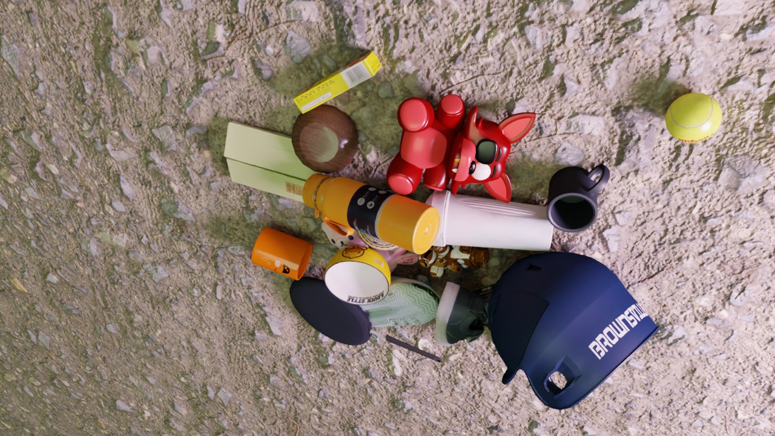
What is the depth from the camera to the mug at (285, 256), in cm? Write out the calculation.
Edge pixels: (255, 242), (308, 263)
Physical span across the view ≈ 11.5 cm
Span in the image = sqrt((308 - 255)^2 + (263 - 242)^2) = 57 px
Focal length ≈ 560 px
Depth = focal length * physical span / span in the image = 560 * 11.5 / 57 = 113.0 cm
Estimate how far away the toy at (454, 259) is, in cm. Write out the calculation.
Edge pixels: (421, 266), (488, 249)
Physical span across the view ≈ 12.2 cm
Span in the image = sqrt((488 - 421)^2 + (266 - 249)^2) = 69 px
Depth = focal length * physical span / span in the image = 560 * 12.2 / 69 = 99.0 cm
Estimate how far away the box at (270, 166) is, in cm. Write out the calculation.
Edge pixels: (224, 145), (315, 172)
Physical span across the view ≈ 17.0 cm
Span in the image = sqrt((315 - 224)^2 + (172 - 145)^2) = 95 px
Depth = focal length * physical span / span in the image = 560 * 17.0 / 95 = 100.2 cm
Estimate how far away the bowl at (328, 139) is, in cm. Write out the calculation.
Edge pixels: (324, 104), (324, 173)
Physical span across the view ≈ 11.4 cm
Span in the image = 173 - 104 = 69 px
Depth = focal length * physical span / span in the image = 560 * 11.4 / 69 = 92.5 cm
